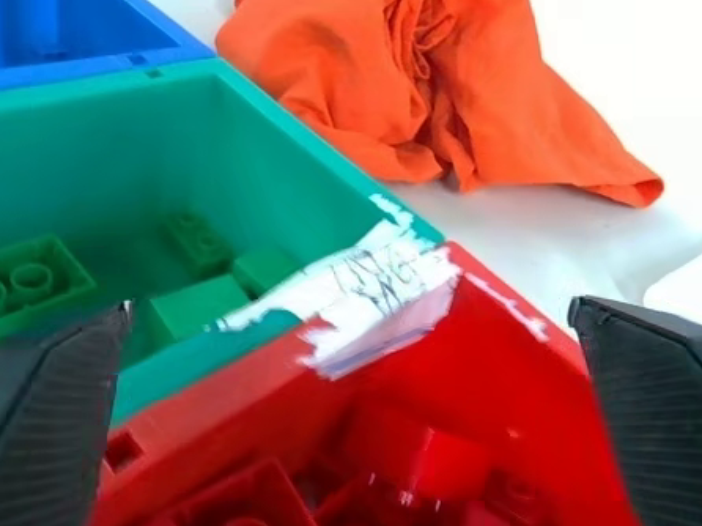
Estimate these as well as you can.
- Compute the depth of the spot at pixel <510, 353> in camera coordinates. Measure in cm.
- Approx. 17.9 cm
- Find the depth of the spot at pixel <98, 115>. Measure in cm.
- Approx. 19.8 cm
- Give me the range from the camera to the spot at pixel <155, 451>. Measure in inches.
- Approx. 4.6 in
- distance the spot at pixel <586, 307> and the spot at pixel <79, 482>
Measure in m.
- Approx. 0.077 m
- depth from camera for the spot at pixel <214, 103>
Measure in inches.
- Approx. 9.2 in
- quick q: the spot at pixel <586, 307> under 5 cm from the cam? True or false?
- False
